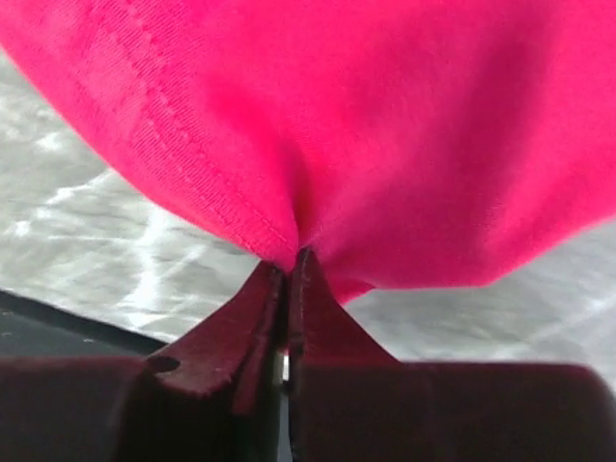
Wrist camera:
**Report the depth value at the surface at 472,263.**
About 15.1 centimetres

**Report the depth value at the surface at 94,39.**
About 11.1 centimetres

**Report the depth value at the surface at 363,73.**
About 12.1 centimetres

**Report the depth value at the surface at 102,3.**
About 10.7 centimetres

